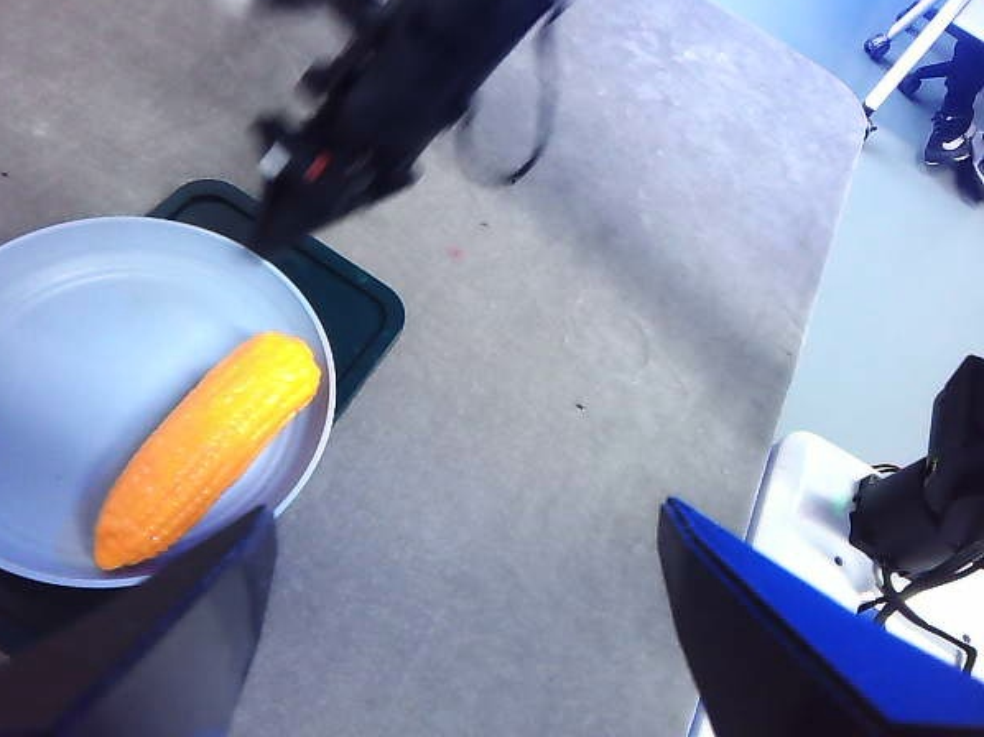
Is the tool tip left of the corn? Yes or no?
no
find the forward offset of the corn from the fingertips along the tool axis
about 21.6 cm
